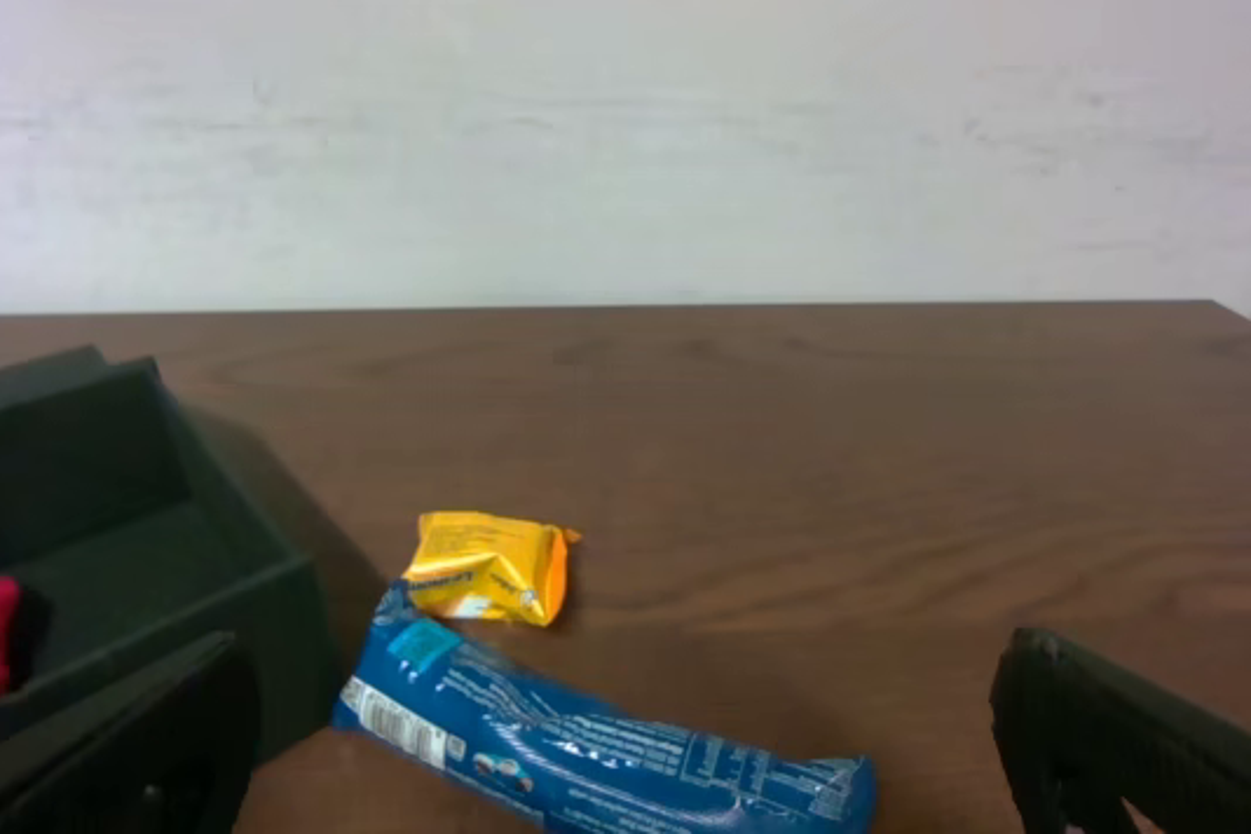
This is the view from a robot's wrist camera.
Turn the image a quarter turn counterclockwise. Which of the blue packet seen at (x=593, y=771) or the yellow packet seen at (x=483, y=575) would then be further right?
The blue packet
A horizontal line sweeps down the photo from the top edge. Which of the blue packet seen at (x=593, y=771) or the yellow packet seen at (x=483, y=575) does it touch first?
The yellow packet
